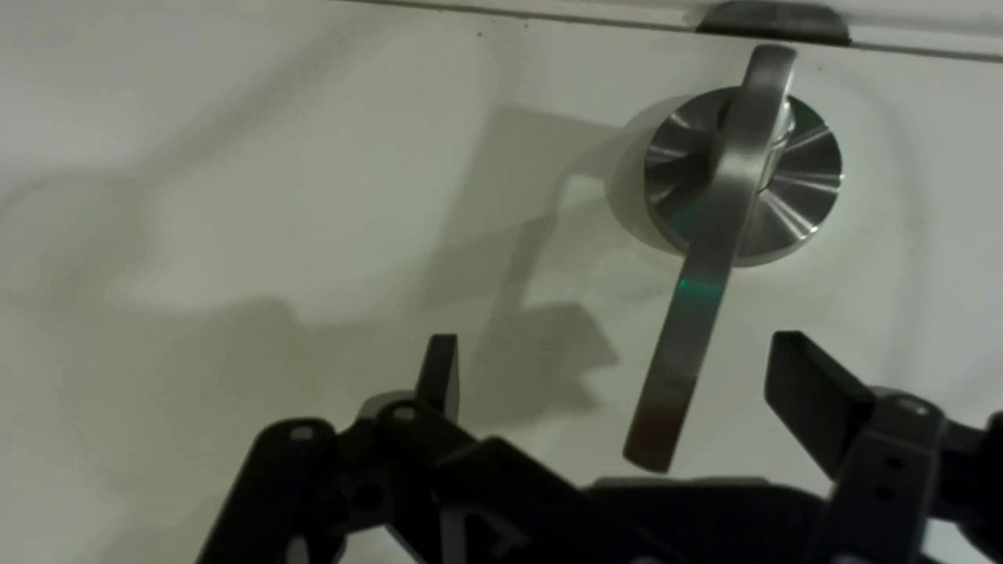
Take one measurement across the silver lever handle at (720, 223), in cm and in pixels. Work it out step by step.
Real span ≈ 12.0 cm
Endpoints: (633, 462), (785, 47)
Span in the image = √((785 - 633)² + (462 - 47)²) = 442 px
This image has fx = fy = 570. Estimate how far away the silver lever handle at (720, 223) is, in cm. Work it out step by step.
Distance = focal length × real span / span in the image = 570 × 12.0 / 442 = 15.5 cm
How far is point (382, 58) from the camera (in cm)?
28.3
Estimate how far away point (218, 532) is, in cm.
8.5
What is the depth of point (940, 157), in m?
0.206
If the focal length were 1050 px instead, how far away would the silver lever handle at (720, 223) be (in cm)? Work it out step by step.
Distance = focal length × real span / span in the image = 1050 × 12.0 / 442 = 28.5 cm
